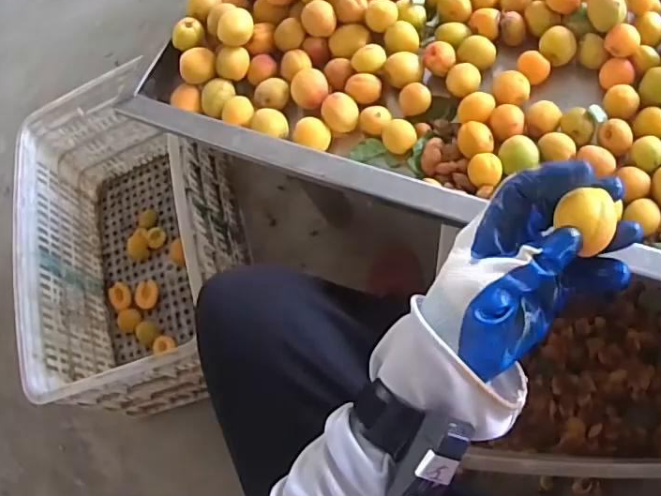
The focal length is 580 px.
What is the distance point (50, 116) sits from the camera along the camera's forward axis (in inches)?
38.06

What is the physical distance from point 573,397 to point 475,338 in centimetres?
43.2

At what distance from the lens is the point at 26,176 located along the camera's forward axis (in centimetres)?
92.8

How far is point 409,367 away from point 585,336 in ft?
1.644

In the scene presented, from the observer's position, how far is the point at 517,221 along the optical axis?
36.1cm

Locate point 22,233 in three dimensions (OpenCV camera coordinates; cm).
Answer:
(-53.1, -0.9, 87.7)

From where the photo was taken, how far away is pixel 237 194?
1073 millimetres

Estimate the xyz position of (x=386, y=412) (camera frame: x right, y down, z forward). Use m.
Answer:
(0.033, 0.107, 0.365)

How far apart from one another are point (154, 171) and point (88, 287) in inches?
11.04

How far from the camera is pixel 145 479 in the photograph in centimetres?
95.1

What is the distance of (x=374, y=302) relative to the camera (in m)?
0.553

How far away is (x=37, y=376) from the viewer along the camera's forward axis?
0.798 metres

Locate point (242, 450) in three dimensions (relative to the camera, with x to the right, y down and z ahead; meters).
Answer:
(-0.082, 0.172, 0.471)

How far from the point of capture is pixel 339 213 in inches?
39.24

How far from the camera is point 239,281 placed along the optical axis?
0.494 metres

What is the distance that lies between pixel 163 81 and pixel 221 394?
1.351ft
